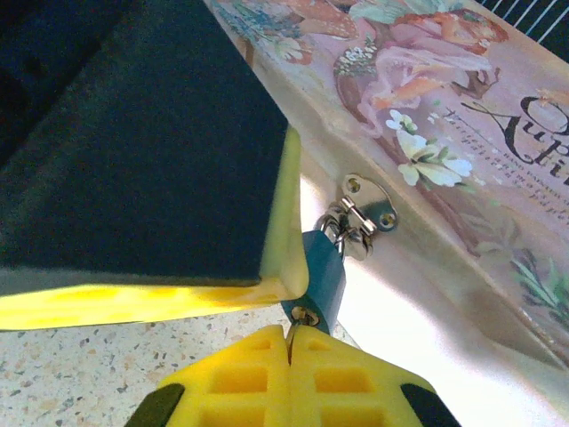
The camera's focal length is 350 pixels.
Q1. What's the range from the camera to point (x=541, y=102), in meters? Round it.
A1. Measured from the camera, point (x=541, y=102) is 0.16 m away.

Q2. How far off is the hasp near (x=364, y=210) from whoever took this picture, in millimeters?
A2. The hasp near (x=364, y=210) has a depth from the camera of 115 mm.

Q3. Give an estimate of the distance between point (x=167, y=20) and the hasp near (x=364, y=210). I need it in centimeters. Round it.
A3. Going straight from point (x=167, y=20) to the hasp near (x=364, y=210) covers 8 cm.

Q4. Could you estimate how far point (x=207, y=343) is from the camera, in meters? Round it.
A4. The range from the camera to point (x=207, y=343) is 0.15 m.

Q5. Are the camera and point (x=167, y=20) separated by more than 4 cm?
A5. yes

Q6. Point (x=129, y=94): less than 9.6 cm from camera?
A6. yes

